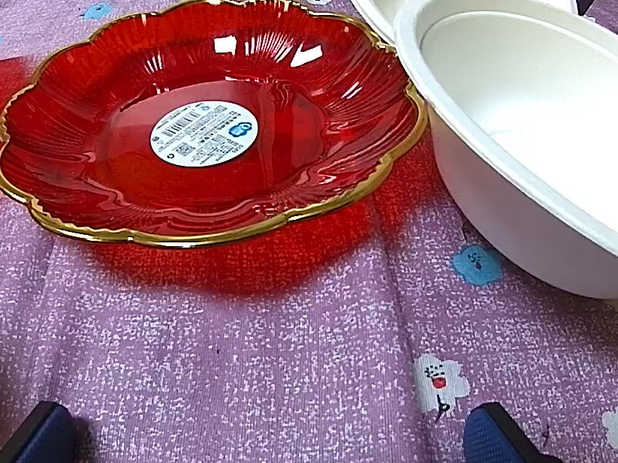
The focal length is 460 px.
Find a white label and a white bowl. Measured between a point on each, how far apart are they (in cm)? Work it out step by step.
White label: at (206, 132), depth ≈ 17.8 cm
White bowl: at (570, 149), depth ≈ 16.7 cm
Offset in the image plane ≈ 15.7 cm
Depth offset = 17.8 - 16.7 = 1.1 cm
Distance = √(offset in the image plane² + depth offset²) = √(15.7² + 1.1²) = 15.7 cm
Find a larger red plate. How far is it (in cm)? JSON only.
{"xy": [315, 132], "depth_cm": 17.5}
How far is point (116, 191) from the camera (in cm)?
15.7
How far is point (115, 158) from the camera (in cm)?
17.0
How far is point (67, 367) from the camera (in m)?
0.119
